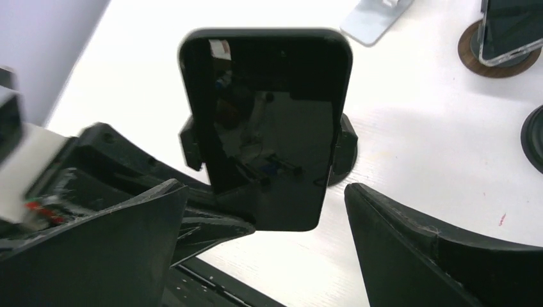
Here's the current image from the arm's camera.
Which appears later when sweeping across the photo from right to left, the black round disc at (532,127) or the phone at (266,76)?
the phone

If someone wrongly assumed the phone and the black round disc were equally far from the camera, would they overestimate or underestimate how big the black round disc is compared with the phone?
underestimate

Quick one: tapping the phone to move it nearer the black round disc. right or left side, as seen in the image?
left

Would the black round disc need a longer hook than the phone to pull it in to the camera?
yes

